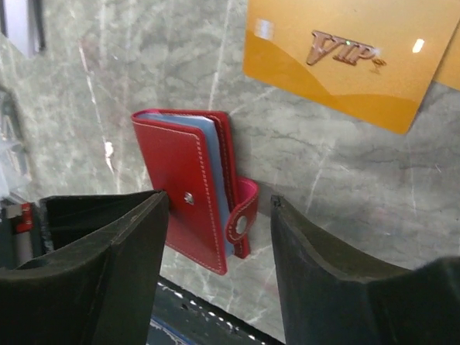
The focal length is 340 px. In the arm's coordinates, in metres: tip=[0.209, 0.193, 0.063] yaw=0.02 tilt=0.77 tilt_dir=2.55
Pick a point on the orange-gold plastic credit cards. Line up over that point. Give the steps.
Orange-gold plastic credit cards: at (352, 43)
Where the gripper would land: (279, 157)
Gap right in the picture ≈ 0.033 m
Gap up in the picture ≈ 0.063 m
Picture right, in the arm's axes = (cos(yaw), sin(yaw)) = (cos(0.02), sin(0.02)) = (1.000, 0.020)
Picture up, in the arm's axes = (-sin(yaw), cos(yaw)) = (-0.020, 1.000)
Move = gap right × picture right + gap up × picture up = 0.033 × (1.000, 0.020) + 0.063 × (-0.020, 1.000) = (0.032, 0.064) m
Goal = tip + move = (0.209, 0.193) + (0.032, 0.064) = (0.241, 0.257) m
Length of the move = √(0.032² + 0.064²) = 0.072 m
Already lined up (within 0.02 m)? 0.072 ≥ 0.02, so no
